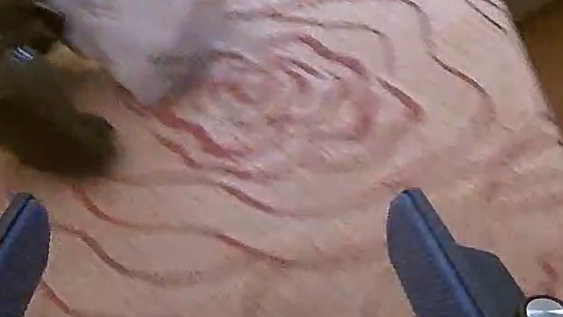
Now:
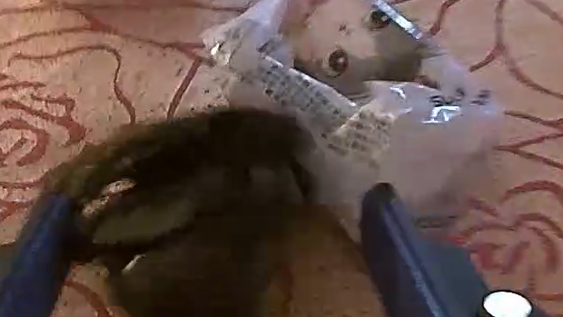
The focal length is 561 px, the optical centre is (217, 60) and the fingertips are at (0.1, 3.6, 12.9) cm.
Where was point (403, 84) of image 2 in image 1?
out of view
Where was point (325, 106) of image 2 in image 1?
out of view
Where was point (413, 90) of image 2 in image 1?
out of view
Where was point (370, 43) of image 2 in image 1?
out of view
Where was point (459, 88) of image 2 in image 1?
out of view
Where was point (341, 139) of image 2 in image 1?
[96, 5]
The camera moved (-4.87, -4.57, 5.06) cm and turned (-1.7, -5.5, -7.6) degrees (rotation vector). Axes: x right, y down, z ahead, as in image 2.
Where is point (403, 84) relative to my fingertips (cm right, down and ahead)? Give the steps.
In image 1: out of view, so can't triangulate
Depth ≈ 12.6 cm
Right of the camera = (x − centre x) × depth ÷ focal length = (403 − 217) × 12.6 ÷ 561 = 4.2 cm
Down from the camera = (y − centre y) × depth ÷ focal length = (84 − 60) × 12.6 ÷ 561 = 0.5 cm
Offset = (right, down, depth) − fingertips = (4.2, 0.5, 12.6) − (0.1, 3.6, 12.9) = (4.1, -3.1, -0.3) cm
Would closing now pinch that exact spot? no
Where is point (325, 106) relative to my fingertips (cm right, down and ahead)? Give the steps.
In image 1: out of view, so can't triangulate
Depth ≈ 13.1 cm
Right of the camera = (x − centre x) × depth ÷ focal length = (325 − 217) × 13.1 ÷ 561 = 2.5 cm
Down from the camera = (y − centre y) × depth ÷ focal length = (106 − 60) × 13.1 ÷ 561 = 1.1 cm
Offset = (right, down, depth) − fingertips = (2.5, 1.1, 13.1) − (0.1, 3.6, 12.9) = (2.4, -2.5, 0.2) cm
Would closing now pinch that exact spot? no
